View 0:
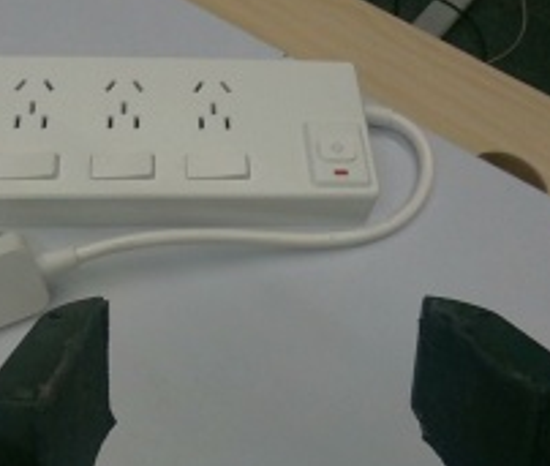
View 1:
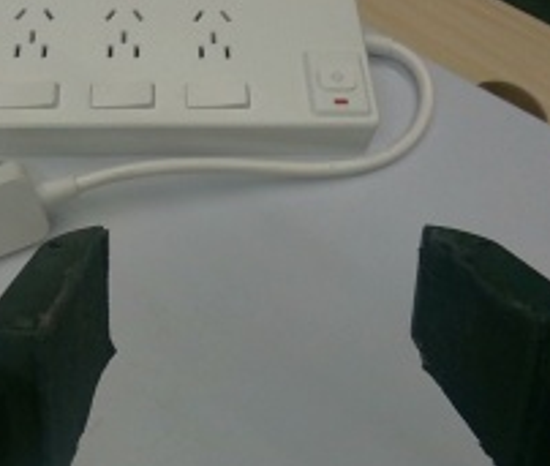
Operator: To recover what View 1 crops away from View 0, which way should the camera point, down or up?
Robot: Up.
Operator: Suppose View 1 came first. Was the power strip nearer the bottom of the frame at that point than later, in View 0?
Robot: No.
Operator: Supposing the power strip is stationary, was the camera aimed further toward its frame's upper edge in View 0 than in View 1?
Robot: Yes.
